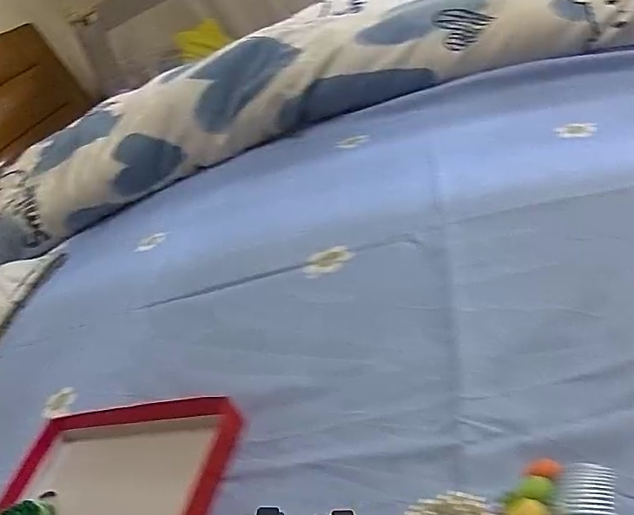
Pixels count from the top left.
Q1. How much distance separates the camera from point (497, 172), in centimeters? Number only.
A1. 55.4

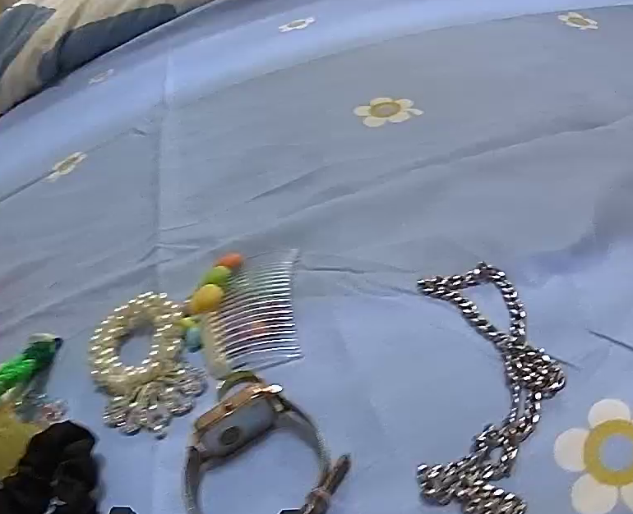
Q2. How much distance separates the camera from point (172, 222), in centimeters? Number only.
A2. 33.9

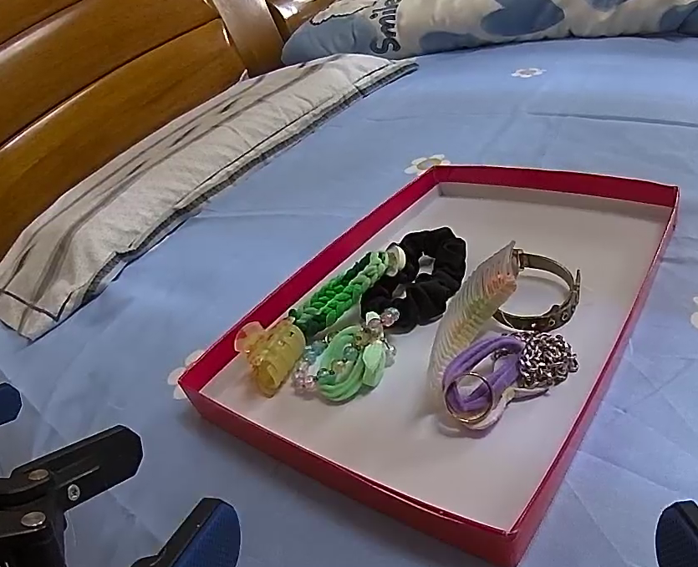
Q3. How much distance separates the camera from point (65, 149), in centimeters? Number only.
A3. 85.8

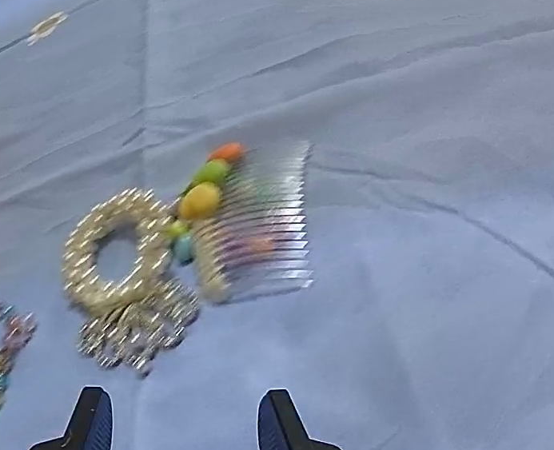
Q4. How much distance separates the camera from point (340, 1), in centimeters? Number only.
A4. 29.8

